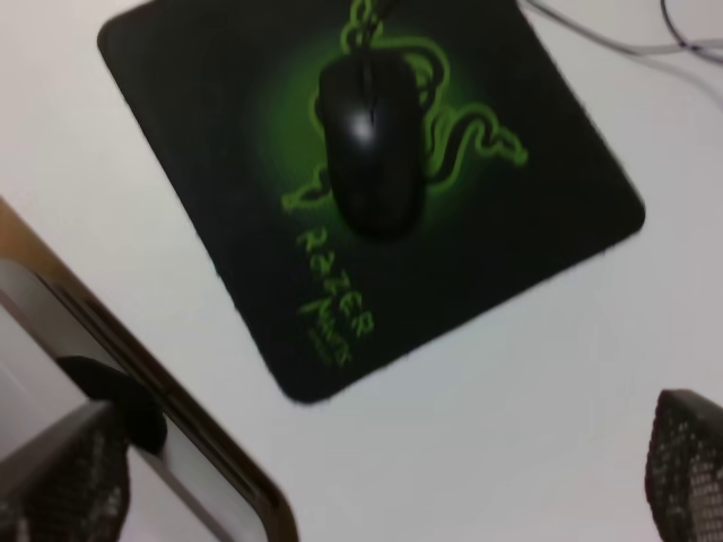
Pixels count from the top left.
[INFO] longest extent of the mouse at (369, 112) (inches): 4.7
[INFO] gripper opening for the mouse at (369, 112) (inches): 2.2
